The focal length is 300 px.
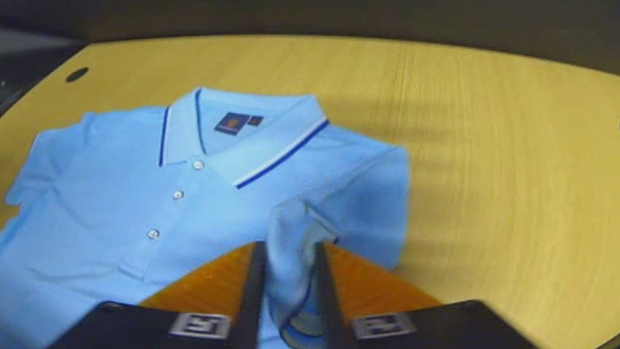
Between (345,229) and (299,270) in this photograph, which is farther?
(345,229)

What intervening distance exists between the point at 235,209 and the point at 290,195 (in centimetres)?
4.5

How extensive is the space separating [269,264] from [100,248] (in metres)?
0.19

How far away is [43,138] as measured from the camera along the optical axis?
293 millimetres

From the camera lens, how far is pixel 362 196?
0.22m

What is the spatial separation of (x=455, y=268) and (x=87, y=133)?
42.2cm

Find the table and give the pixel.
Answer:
[522, 175]

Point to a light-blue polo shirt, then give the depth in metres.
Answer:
(130, 214), 0.230 metres

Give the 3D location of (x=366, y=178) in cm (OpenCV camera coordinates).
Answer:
(4.5, 0.4, 23.3)

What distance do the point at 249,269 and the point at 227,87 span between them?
0.883 ft

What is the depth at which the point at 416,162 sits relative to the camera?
247 mm

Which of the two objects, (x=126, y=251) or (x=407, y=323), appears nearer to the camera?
(x=407, y=323)

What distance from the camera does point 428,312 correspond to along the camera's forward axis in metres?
0.08

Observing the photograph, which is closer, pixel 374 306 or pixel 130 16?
pixel 374 306

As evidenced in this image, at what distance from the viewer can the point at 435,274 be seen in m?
0.19

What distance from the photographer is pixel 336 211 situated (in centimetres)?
21.5

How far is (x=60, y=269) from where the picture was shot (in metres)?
0.19

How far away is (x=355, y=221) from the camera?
8.36 inches

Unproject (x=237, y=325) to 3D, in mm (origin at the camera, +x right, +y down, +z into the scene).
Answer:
(-21, 54, 77)
